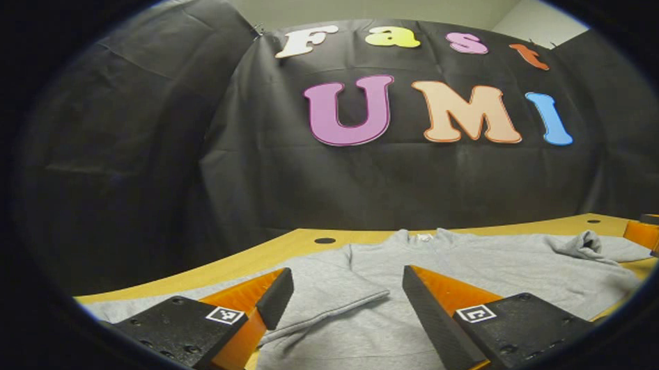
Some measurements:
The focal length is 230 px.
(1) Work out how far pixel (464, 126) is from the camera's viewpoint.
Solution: 613 millimeters
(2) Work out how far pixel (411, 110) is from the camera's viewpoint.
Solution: 653 millimeters
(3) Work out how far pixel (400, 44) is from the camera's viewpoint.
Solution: 692 millimeters
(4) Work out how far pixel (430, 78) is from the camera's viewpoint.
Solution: 654 millimeters
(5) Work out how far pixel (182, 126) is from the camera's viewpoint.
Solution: 637 millimeters
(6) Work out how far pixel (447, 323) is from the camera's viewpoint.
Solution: 63 millimeters
